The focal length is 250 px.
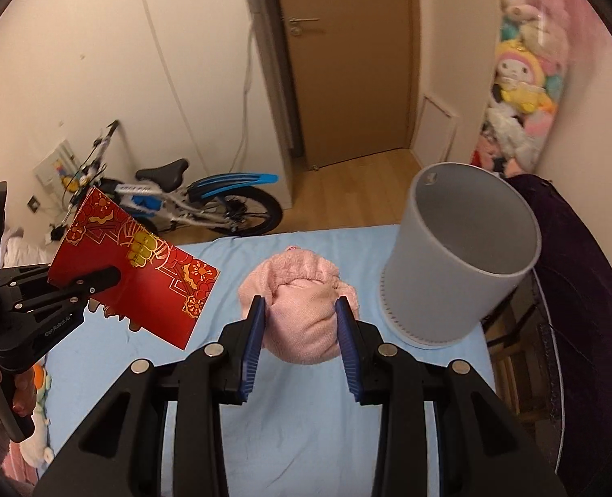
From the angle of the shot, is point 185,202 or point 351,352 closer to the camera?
point 351,352

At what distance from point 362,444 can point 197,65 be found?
1278mm

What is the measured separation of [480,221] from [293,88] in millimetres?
1279

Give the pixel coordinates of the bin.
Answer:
(462, 256)

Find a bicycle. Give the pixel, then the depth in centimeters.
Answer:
[187, 200], 95.3 centimeters

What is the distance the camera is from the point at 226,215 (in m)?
1.02

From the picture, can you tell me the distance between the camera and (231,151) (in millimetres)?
1082

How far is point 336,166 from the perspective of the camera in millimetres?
1625

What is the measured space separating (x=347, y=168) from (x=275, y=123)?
2.259 ft

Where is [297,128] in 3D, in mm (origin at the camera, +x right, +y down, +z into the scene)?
(-54, -790, 1512)

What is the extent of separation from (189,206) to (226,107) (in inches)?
17.92

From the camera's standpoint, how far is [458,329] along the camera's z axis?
14.15 inches

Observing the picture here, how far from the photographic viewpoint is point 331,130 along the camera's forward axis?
4.650 feet

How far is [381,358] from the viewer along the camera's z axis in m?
0.07

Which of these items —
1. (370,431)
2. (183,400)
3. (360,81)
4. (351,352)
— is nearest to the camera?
(183,400)

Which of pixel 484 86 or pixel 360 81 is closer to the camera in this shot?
pixel 484 86

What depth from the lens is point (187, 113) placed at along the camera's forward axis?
896mm

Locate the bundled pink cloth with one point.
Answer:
[300, 305]

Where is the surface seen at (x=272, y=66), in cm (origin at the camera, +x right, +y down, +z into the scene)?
(-18.0, -99.5, 109.4)

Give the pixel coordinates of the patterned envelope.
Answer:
[139, 264]

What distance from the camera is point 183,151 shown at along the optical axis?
104.8 centimetres
